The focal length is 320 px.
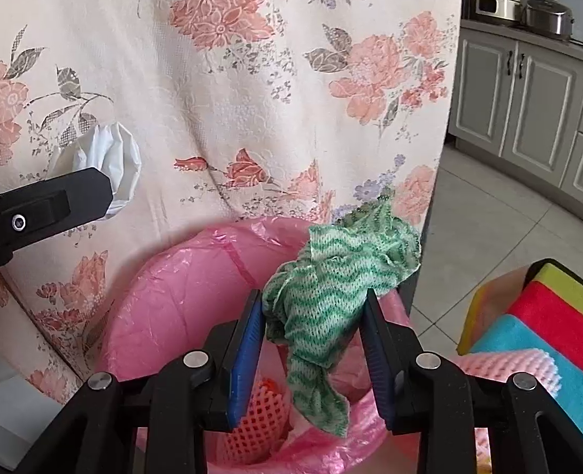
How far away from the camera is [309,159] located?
330 millimetres

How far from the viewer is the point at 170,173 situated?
300mm

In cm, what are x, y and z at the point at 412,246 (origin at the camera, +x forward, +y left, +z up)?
(12.5, -4.9, -0.4)

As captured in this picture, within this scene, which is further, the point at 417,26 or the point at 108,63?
the point at 417,26

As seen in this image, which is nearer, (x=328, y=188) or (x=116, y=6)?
(x=116, y=6)

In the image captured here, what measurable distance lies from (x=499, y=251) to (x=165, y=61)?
4.294 feet

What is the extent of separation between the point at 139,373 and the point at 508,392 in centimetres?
27.6

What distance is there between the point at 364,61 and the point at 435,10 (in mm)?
148

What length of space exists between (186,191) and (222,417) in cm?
28.4

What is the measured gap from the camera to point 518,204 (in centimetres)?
130.1

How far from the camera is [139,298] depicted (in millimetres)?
271

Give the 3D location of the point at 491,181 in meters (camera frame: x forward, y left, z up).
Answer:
(1.463, -1.050, 0.284)

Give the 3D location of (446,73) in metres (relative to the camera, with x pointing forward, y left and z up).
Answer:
(0.390, -0.224, 0.236)

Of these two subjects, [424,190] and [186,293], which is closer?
[186,293]

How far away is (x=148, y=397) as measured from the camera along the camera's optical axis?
0.07 metres

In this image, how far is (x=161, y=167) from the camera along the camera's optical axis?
0.29 m

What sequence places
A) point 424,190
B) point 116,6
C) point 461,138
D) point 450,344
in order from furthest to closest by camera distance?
point 461,138
point 450,344
point 424,190
point 116,6

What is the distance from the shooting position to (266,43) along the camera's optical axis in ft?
0.77

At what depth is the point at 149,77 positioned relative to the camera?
238 mm

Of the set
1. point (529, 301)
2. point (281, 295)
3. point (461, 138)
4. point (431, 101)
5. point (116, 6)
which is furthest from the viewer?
point (461, 138)

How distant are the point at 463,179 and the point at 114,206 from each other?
5.623 feet

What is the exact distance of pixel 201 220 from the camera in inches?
13.55

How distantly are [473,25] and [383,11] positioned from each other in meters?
1.44
